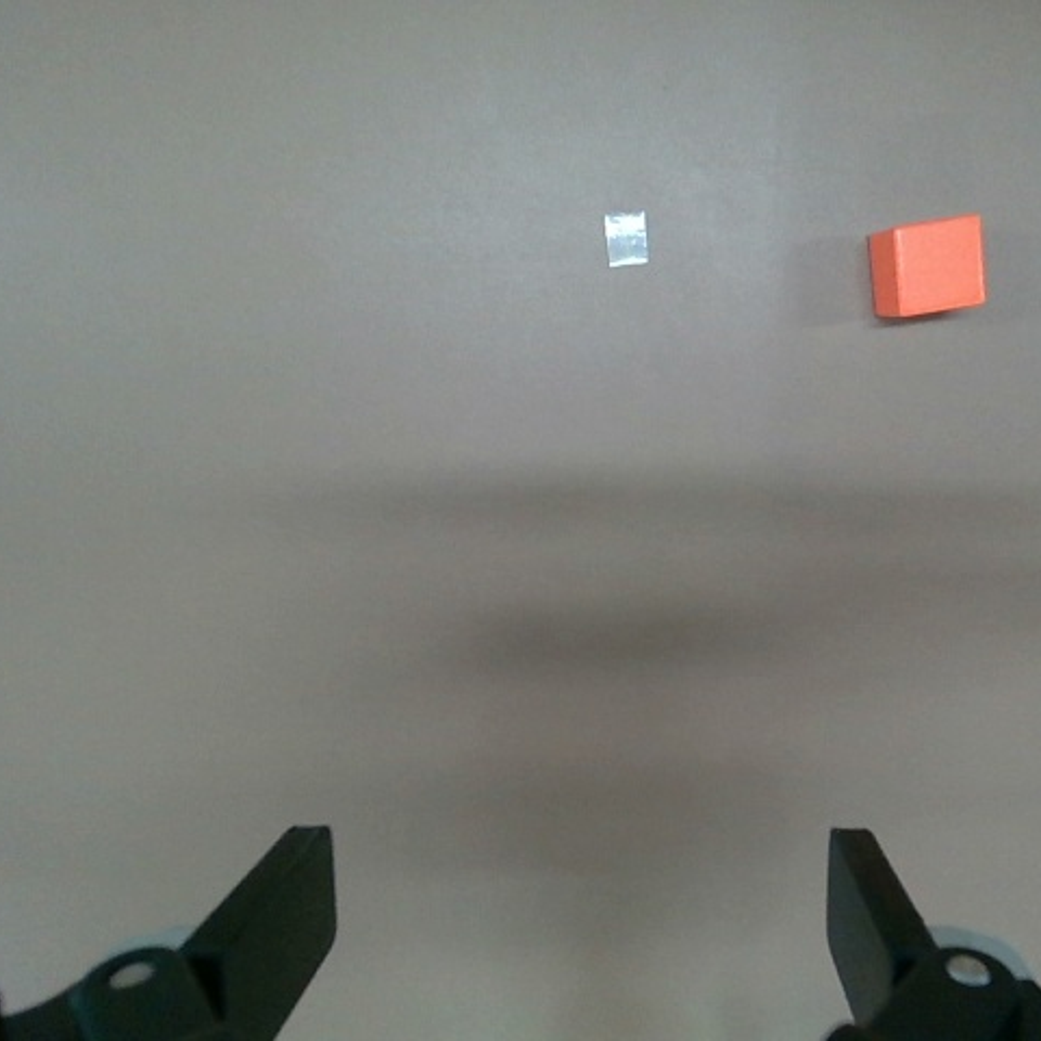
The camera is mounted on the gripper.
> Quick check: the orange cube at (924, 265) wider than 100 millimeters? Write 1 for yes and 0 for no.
0
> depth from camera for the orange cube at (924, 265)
466 millimeters.
